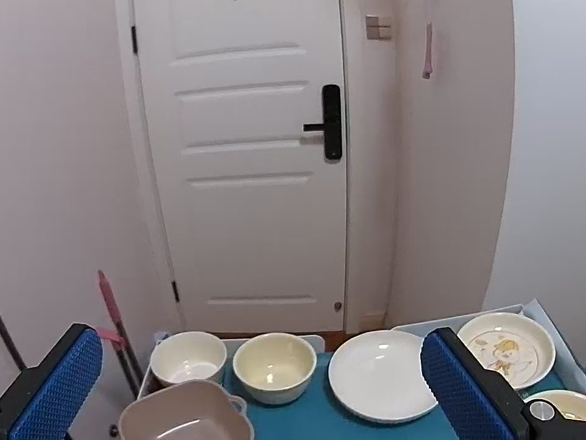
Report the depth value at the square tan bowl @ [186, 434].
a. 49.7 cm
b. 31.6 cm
a. 49.7 cm
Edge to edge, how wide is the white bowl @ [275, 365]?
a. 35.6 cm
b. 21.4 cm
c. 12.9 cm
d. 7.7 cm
c. 12.9 cm
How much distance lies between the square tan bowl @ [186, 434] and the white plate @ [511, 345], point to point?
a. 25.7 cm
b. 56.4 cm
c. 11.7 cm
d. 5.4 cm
b. 56.4 cm
